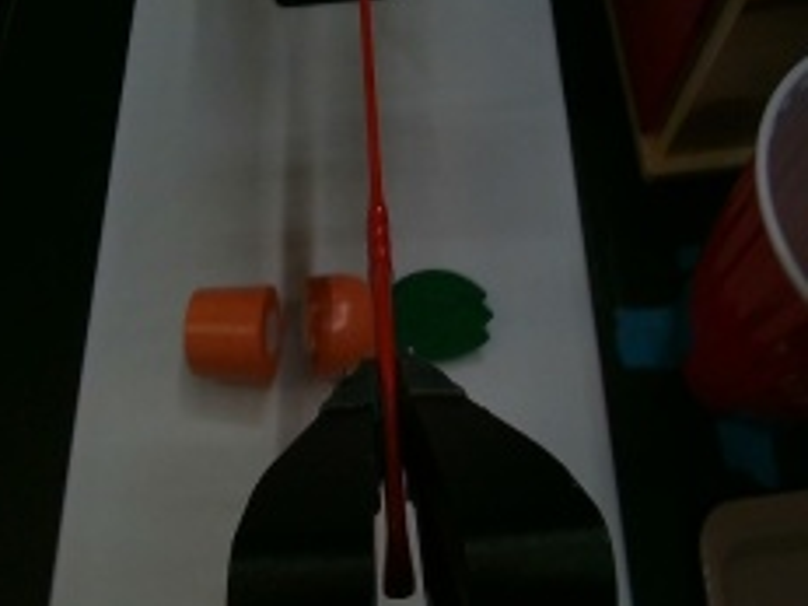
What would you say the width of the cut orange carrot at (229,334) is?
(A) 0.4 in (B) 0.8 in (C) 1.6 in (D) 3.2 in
(C) 1.6 in

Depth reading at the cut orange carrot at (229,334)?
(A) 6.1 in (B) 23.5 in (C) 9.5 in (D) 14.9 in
(C) 9.5 in

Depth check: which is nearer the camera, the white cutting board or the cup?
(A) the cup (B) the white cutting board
(A) the cup

